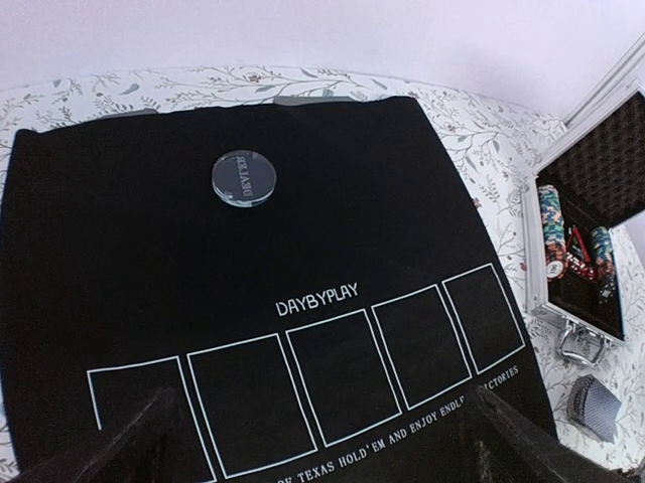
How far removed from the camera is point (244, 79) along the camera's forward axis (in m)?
0.383

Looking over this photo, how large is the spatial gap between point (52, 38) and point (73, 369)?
349mm

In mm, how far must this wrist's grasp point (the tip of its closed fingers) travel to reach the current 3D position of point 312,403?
159

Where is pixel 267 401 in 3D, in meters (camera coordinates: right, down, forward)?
(-0.037, 0.119, 0.227)

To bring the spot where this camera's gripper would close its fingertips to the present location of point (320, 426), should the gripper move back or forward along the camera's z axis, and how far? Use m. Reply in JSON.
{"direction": "forward", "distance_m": 0.135}

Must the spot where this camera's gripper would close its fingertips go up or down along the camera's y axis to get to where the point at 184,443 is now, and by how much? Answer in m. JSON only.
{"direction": "down", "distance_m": 0.091}

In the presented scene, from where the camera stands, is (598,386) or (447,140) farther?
(447,140)

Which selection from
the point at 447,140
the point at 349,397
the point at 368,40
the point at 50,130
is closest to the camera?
the point at 349,397

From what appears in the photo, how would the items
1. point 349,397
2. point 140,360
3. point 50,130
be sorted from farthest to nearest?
point 50,130 > point 349,397 > point 140,360

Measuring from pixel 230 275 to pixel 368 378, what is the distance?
138mm

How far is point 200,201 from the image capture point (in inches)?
11.29

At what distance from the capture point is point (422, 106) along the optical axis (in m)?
0.466

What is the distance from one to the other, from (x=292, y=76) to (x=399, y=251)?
263 millimetres

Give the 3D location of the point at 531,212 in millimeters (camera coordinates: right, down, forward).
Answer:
(283, -33, 398)

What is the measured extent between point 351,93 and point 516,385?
1.317 feet

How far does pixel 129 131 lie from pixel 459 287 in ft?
1.191

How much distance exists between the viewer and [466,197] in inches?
14.77

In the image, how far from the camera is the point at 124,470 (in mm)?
61

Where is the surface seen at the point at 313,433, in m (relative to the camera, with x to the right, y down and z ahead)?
(-0.004, 0.144, 0.225)

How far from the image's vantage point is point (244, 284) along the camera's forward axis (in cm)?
26.5

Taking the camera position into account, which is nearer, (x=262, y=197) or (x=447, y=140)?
(x=262, y=197)

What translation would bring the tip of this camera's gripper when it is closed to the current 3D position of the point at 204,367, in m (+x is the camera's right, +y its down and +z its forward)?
(-0.083, 0.042, 0.132)

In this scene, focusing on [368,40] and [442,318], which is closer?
[442,318]

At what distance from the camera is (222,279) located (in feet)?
0.857

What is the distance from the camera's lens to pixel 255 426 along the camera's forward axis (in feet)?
0.709

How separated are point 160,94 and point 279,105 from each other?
13.8 cm

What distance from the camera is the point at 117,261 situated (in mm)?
240
